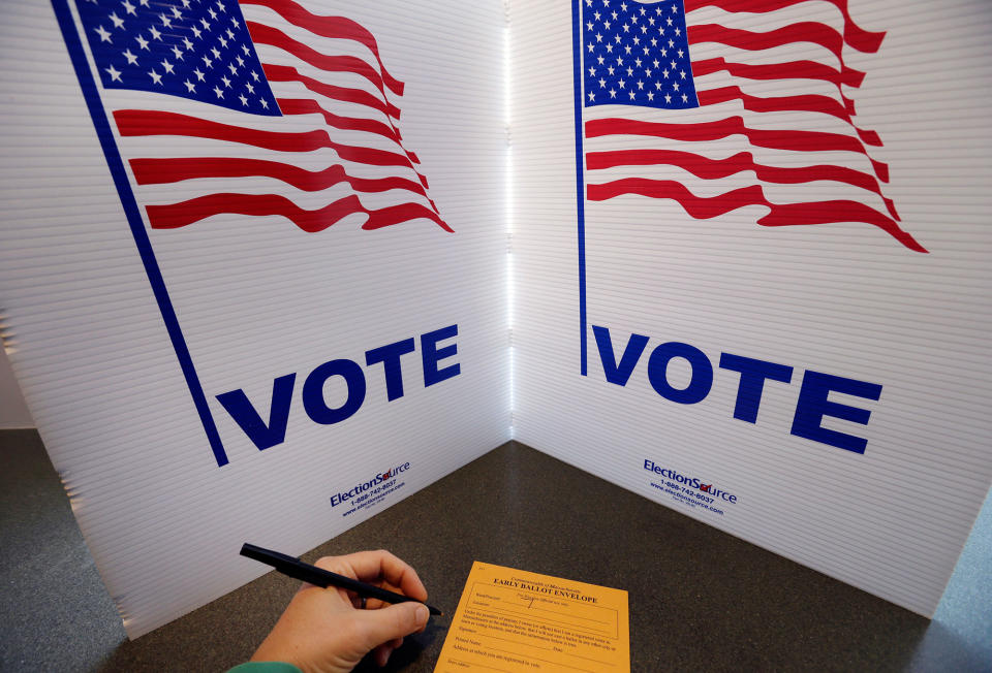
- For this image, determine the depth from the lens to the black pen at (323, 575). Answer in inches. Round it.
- 14 in
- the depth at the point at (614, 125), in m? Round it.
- 0.51 m
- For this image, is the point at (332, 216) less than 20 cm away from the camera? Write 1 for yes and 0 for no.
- 0
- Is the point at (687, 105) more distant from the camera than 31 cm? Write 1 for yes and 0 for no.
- 1
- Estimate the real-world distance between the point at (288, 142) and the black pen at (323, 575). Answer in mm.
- 325 mm
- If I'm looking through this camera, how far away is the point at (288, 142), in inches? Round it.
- 17 in
